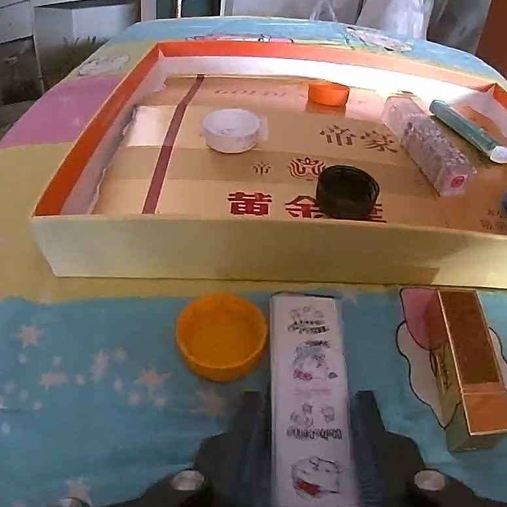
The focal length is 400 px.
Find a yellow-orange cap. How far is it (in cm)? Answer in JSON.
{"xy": [221, 336], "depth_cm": 13.4}
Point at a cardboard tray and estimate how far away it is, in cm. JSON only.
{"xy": [333, 263], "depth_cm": 15.4}
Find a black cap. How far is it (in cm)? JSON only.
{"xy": [348, 192], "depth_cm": 18.9}
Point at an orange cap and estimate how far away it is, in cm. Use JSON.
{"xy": [329, 92], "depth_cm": 25.7}
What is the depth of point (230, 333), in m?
0.135
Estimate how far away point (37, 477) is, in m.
0.097
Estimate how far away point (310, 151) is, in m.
0.217
